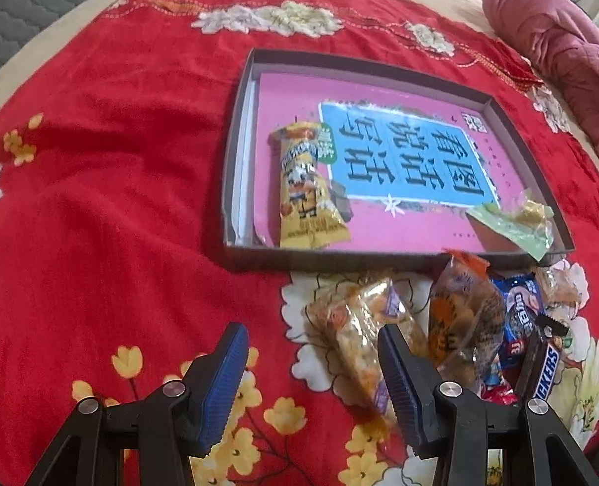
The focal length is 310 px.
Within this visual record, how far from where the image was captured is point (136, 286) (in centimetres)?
15.6

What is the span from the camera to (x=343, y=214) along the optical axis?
21.3cm

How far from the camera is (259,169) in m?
0.220

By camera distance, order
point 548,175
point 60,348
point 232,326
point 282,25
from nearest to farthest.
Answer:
point 232,326 < point 60,348 < point 548,175 < point 282,25

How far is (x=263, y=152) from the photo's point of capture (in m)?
0.229

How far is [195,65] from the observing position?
10.39 inches

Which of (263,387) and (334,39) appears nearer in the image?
(263,387)

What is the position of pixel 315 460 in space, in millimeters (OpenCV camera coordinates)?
(7, 113, 131)

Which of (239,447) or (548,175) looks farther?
(548,175)

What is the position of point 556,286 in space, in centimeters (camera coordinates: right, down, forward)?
(21.9, 3.6, 19.1)

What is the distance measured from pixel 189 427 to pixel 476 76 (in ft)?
1.743

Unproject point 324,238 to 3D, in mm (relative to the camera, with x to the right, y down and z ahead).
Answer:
(14, -3, 175)

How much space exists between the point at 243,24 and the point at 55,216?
0.333m

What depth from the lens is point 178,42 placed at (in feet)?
0.959

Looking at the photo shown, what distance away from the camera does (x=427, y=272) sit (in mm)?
197

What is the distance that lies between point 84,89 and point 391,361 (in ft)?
1.086

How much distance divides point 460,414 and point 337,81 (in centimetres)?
31.9

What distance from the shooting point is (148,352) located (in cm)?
14.4

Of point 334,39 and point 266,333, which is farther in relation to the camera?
point 334,39

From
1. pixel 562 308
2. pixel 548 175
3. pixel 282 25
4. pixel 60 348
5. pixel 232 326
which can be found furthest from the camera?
pixel 282 25

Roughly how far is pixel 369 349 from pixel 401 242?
89 mm

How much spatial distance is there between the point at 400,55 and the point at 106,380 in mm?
455

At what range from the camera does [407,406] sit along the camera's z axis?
75 mm
